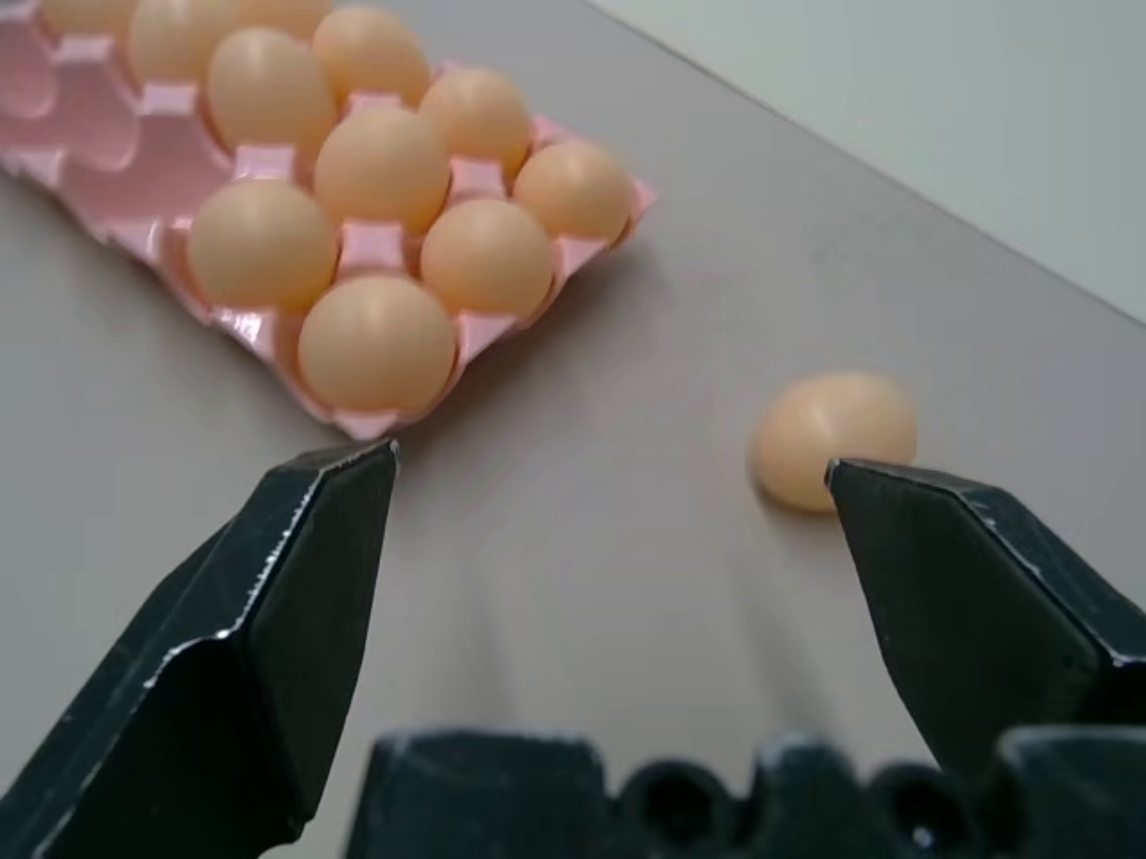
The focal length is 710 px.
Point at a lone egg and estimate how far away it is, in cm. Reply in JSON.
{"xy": [833, 441], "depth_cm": 19.0}
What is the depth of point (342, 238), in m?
0.207
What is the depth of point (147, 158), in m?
0.229
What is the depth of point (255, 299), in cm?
19.0
